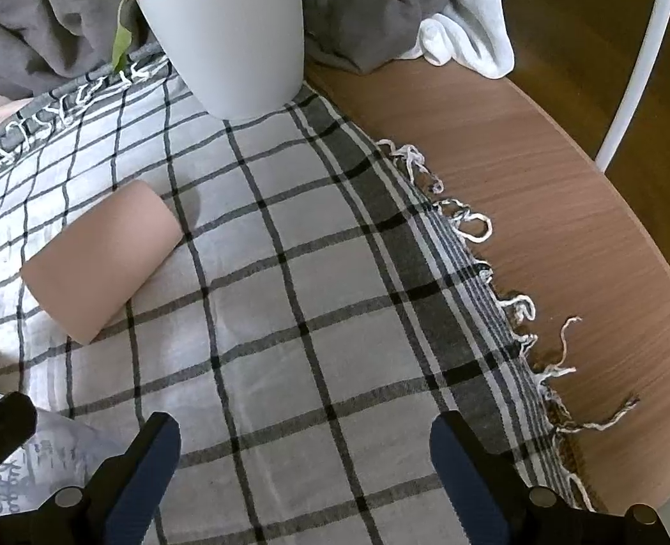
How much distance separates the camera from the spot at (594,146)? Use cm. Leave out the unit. 29.2
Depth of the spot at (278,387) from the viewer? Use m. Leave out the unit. 0.219
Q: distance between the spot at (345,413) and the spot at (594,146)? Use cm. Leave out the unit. 31.8
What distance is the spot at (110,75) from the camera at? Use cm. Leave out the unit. 40.6
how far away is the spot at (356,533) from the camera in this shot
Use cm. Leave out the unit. 17.3
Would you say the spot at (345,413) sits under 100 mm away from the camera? no
